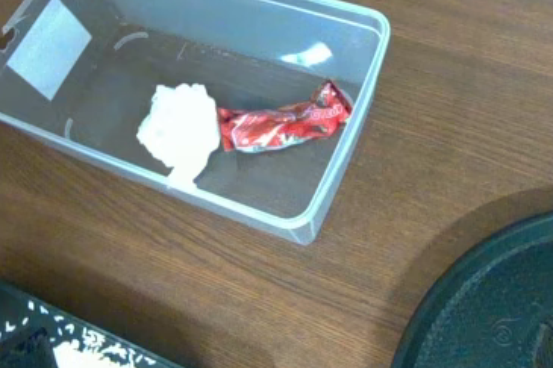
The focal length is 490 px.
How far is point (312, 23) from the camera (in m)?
0.416
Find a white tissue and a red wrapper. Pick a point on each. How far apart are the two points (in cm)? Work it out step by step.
White tissue: at (178, 135), depth ≈ 44.4 cm
Red wrapper: at (268, 129), depth ≈ 43.2 cm
Gap in the image plane ≈ 8.3 cm
Depth gap = 44.4 − 43.2 = 1.2 cm
Distance = √(gap in the image plane² + depth gap²) = √(8.3² + 1.2²) = 8.4 cm
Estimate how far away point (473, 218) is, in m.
0.408
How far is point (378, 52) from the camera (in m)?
0.363
